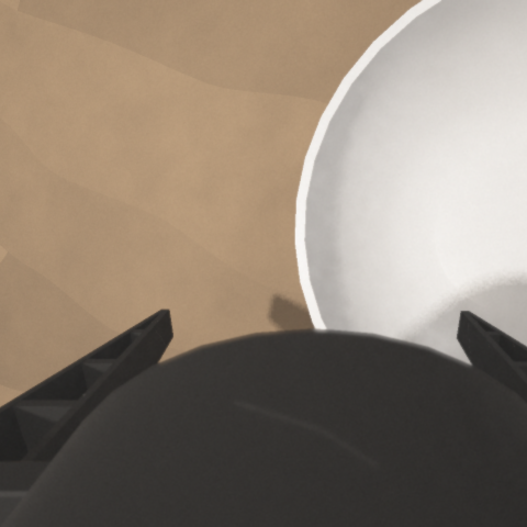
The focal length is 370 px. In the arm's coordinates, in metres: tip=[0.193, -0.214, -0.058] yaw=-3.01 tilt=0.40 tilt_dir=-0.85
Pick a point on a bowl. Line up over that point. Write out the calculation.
Bowl: at (499, 187)
Spot straight below the gripper: (334, 308)
Error right in the image: about 0.062 m
Error up in the image: about 0.048 m
Image right, in the arm's axes = (cos(yaw), sin(yaw)) = (cos(-3.01), sin(-3.01)) = (-0.991, -0.131)
Image up, in the arm's axes = (-sin(yaw), cos(yaw)) = (0.131, -0.991)
Move = error right * image right + error up * image up = 0.062 * (-0.991, -0.131) + 0.048 * (0.131, -0.991) = (-0.055, -0.056) m
New position = tip + move = (0.193, -0.214) + (-0.055, -0.056) = (0.138, -0.270) m
Distance to move = sqrt((-0.055)^2 + (-0.056)^2) = 0.078 m
Lined up already (within 0.02 m)? 0.078 >= 0.02, so no
